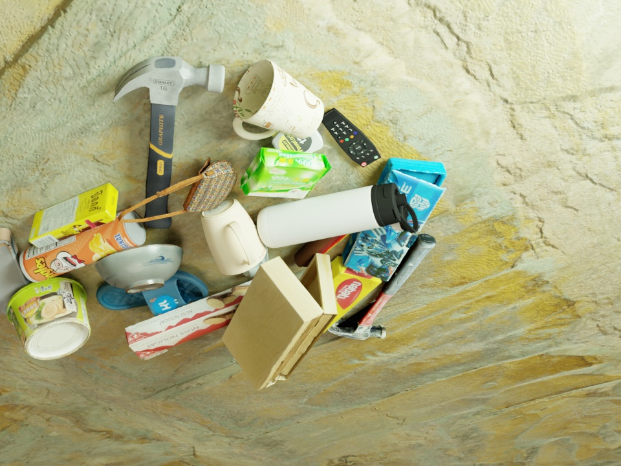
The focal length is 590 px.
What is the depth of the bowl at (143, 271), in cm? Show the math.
Edges: (97, 270), (182, 253)
Actual span across the line of sight: about 14.7 cm
Span in pixels = sqrt((182 - 97)^2 + (270 - 253)^2) = 87 px
Distance from the camera = focal length * actual span / span in pixels = 590 * 14.7 / 87 = 99.7 cm
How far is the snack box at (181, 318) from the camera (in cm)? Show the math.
Edges: (124, 330), (251, 281)
Actual span across the line of sight: about 25.7 cm
Span in pixels = sqrt((251 - 124)^2 + (330 - 281)^2) = 136 px
Distance from the camera = focal length * actual span / span in pixels = 590 * 25.7 / 136 = 111.5 cm
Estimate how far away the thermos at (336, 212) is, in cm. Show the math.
Edges: (256, 226), (412, 208)
Actual span across the line of sight: about 24.4 cm
Span in pixels = sqrt((412 - 256)^2 + (226 - 208)^2) = 157 px
Distance from the camera = focal length * actual span / span in pixels = 590 * 24.4 / 157 = 91.7 cm
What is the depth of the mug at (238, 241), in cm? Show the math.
Edges: (217, 206), (251, 275)
Actual span across the line of sight: about 12.3 cm
Span in pixels = sqrt((251 - 217)^2 + (275 - 206)^2) = 77 px
Distance from the camera = focal length * actual span / span in pixels = 590 * 12.3 / 77 = 94.2 cm
